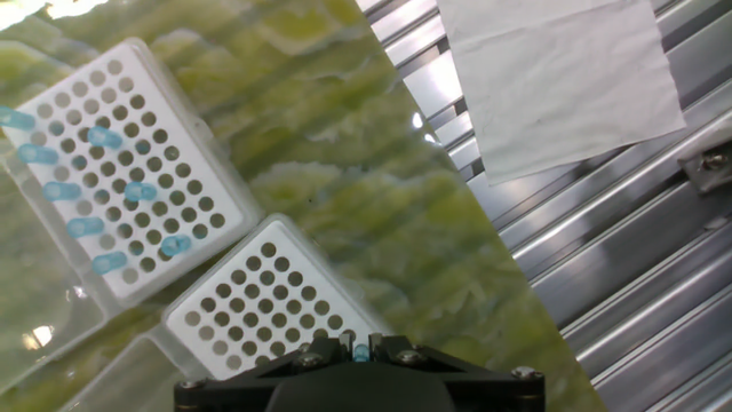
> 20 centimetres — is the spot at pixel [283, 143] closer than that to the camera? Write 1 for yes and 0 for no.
0
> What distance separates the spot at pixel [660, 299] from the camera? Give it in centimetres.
34.9 centimetres
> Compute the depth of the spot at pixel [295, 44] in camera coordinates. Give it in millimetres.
331 millimetres
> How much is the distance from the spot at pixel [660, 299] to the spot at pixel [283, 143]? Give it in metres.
0.272 metres
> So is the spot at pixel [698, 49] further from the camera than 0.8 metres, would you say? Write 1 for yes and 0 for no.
0
